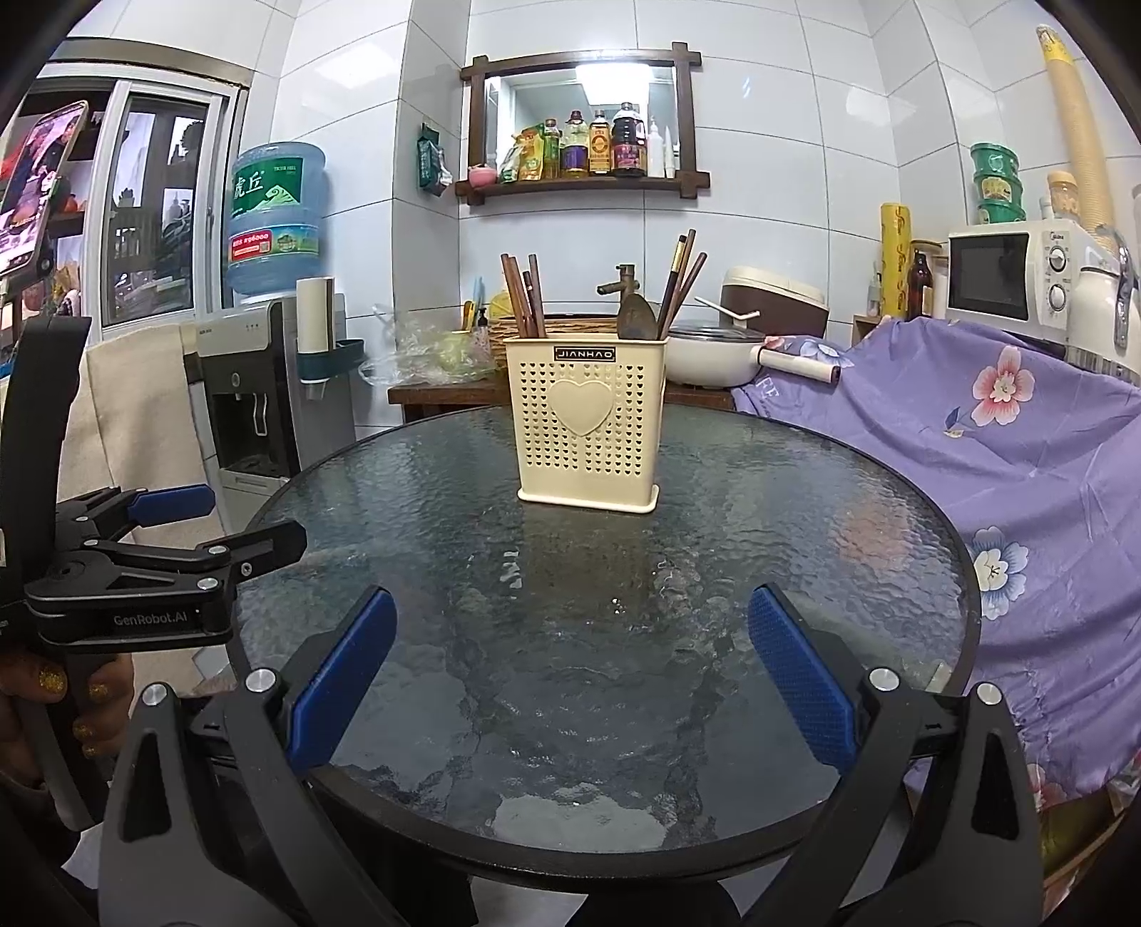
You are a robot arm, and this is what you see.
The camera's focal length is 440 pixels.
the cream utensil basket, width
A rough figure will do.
about 5 in

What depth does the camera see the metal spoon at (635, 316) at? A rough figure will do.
about 15 in

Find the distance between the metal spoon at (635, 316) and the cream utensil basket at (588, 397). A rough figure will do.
about 3 in

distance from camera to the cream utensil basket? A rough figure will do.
about 15 in

